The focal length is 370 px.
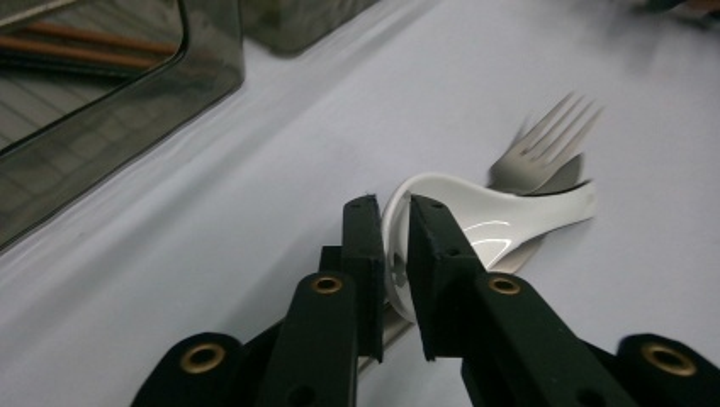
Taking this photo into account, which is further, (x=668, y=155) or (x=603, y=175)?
(x=668, y=155)

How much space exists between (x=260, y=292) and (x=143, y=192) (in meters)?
0.061

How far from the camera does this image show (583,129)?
8.29 inches

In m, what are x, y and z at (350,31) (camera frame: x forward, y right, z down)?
(0.227, -0.006, -0.107)

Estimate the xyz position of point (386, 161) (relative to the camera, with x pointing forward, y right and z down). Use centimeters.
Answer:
(17.0, 1.2, -1.9)

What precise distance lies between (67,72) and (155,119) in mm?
63

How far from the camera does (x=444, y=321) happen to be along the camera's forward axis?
0.256 ft

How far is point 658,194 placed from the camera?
190 mm

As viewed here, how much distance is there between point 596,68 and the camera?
254 mm

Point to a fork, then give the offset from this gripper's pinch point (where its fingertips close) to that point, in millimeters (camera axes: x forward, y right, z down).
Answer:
[542,141], offset (84, 89, -41)

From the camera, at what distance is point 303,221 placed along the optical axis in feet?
0.472

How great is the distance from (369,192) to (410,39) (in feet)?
0.419

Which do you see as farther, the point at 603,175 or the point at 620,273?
the point at 603,175

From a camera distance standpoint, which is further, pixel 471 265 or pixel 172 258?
pixel 172 258

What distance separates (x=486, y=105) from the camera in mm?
208

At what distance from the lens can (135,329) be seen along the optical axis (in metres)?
0.111

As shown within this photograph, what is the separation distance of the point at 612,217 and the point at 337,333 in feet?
0.559

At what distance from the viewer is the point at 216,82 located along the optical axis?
16.3 centimetres
